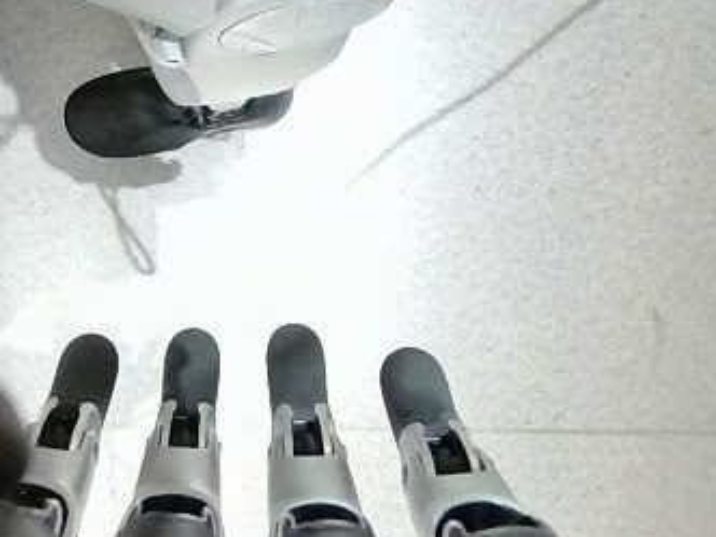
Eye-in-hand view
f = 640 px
<question>Estimate the camera's range to pixel 579,529. I need it in inches.</question>
<answer>23.0</answer>
<question>How far into the scene is pixel 585,460, counting from the camera in inches?</question>
<answer>22.9</answer>
<question>Any idea how far pixel 503,31 is from pixel 585,460 in inches?</question>
<answer>13.7</answer>
<question>farther from camera: pixel 111,54 or pixel 645,525?</question>
<answer>pixel 645,525</answer>
<question>Find the distance between pixel 574,290 and the camera. I need it in inches.</question>
<answer>22.6</answer>
